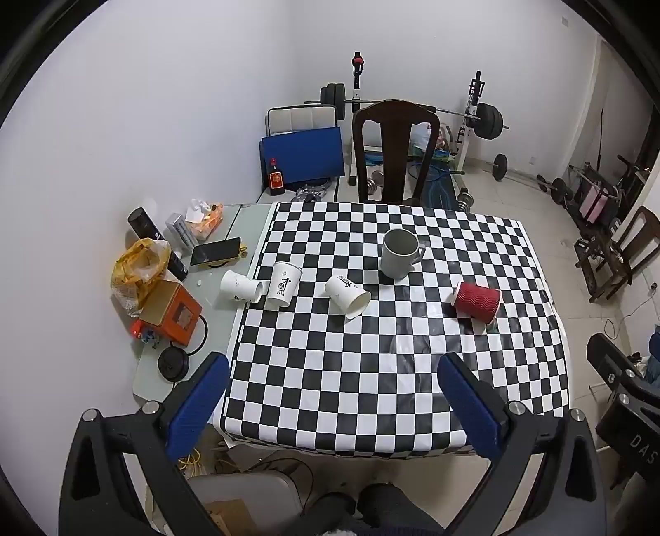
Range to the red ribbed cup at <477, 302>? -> Looks like 50.3 cm.
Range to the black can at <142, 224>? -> Looks like 46.7 cm.
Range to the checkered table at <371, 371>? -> Looks like 50.0 cm.
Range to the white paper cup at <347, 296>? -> Looks like 53.0 cm.
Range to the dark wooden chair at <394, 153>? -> Looks like 108.8 cm.
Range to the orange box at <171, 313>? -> Looks like 48.0 cm.
